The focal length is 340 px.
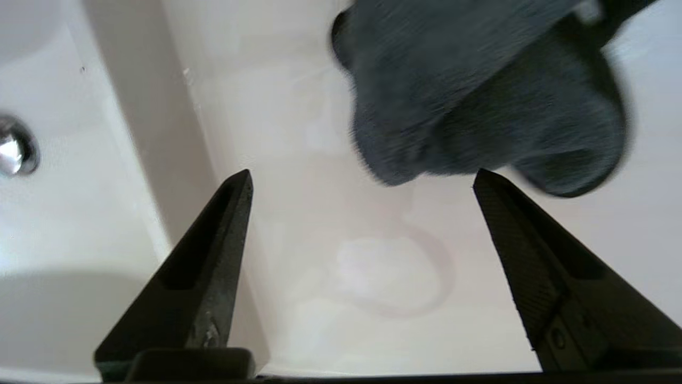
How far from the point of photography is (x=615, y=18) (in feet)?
0.55

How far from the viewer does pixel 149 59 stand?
0.778 feet

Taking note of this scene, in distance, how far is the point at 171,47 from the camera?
0.25 m

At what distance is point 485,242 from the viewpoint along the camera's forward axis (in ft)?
0.75

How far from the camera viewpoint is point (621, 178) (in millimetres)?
189

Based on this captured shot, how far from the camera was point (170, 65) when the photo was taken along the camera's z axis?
248 millimetres

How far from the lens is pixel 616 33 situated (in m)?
0.17

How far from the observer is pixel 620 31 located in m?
0.17

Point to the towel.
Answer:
(469, 96)
